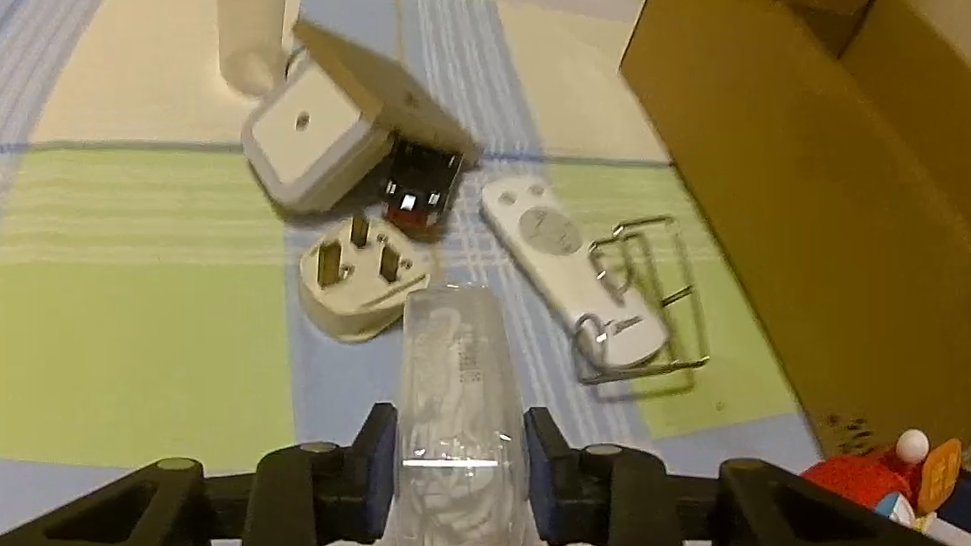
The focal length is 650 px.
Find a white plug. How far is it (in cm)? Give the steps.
Pixel: (362, 280)
Opposite edges: (317, 328), (399, 228)
Size in the image = √((399 − 317)² + (328 − 228)²) = 129 px
Actual size ≈ 5.7 cm
Depth = focal length × actual size / size in the image = 650 × 5.7 / 129 = 28.7 cm
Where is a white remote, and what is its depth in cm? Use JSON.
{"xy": [572, 268], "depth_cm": 30.1}
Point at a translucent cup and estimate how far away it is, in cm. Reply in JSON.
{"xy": [253, 13], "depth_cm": 31.5}
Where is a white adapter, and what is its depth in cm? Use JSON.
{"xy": [313, 141], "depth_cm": 29.1}
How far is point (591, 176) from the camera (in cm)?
37.1
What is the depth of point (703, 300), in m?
0.328
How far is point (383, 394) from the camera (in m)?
0.255
